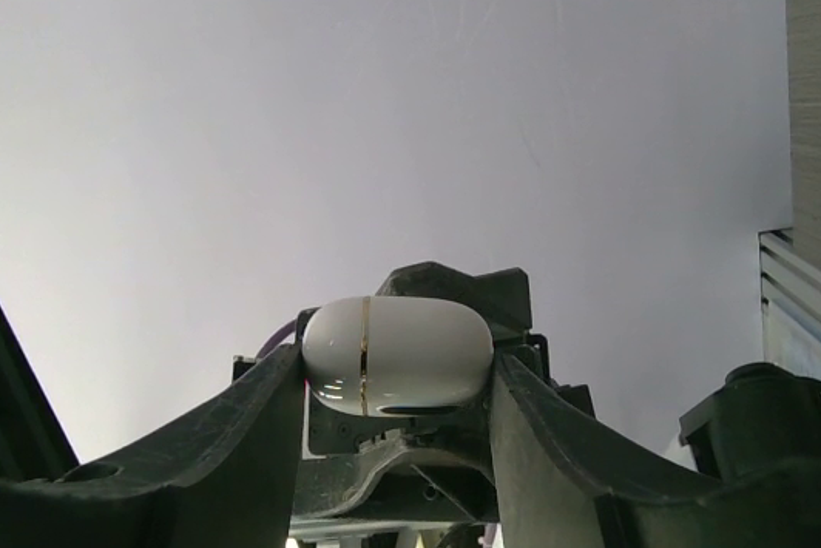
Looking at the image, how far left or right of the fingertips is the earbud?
0.3 centimeters left.

